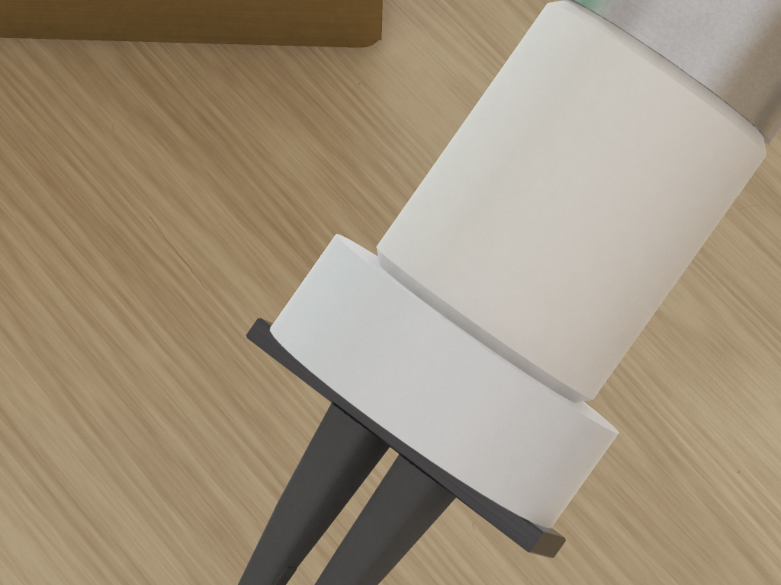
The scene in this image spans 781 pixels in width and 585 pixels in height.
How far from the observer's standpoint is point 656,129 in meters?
0.583

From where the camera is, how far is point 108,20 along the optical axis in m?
1.111

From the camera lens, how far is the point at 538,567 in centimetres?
99.1

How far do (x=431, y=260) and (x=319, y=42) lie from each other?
0.543 meters

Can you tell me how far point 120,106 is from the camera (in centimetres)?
110.9

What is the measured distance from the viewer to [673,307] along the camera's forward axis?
105.7 cm

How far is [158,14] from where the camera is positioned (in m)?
1.105

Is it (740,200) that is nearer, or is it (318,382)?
(318,382)

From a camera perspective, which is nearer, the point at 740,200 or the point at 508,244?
the point at 508,244

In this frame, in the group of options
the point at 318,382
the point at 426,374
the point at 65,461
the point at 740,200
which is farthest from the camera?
the point at 740,200

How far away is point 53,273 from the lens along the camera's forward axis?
1062 millimetres

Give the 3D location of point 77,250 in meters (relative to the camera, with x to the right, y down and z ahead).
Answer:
(-0.130, -0.018, 1.068)

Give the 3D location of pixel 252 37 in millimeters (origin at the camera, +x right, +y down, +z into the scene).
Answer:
(-60, -111, 1122)

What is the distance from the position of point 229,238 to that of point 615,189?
503 millimetres

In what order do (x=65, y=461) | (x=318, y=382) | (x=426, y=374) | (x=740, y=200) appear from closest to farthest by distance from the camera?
(x=426, y=374), (x=318, y=382), (x=65, y=461), (x=740, y=200)

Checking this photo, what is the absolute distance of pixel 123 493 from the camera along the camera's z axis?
100.6cm

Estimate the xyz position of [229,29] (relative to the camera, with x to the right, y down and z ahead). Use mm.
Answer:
(-70, -114, 1115)

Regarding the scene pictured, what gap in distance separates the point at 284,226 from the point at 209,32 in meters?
0.101

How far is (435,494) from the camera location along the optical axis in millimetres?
608

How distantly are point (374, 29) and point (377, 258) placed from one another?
48.7 centimetres

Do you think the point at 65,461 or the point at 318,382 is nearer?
the point at 318,382

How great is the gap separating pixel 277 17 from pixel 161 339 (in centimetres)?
15.6

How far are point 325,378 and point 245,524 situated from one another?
1.385 feet
